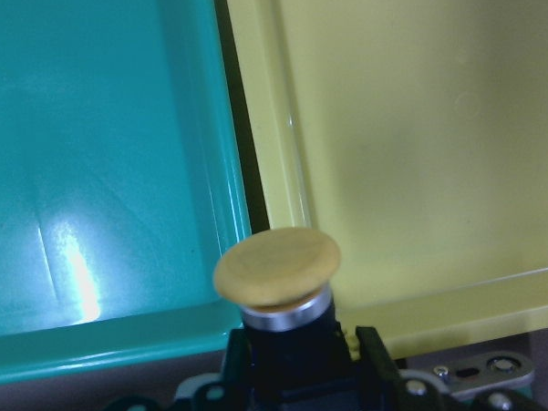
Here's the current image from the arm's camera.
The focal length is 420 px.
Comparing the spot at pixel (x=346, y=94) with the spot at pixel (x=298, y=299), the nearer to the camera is the spot at pixel (x=298, y=299).
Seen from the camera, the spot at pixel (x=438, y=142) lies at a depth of 26.4cm.
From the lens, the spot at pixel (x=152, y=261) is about 26.2cm away.
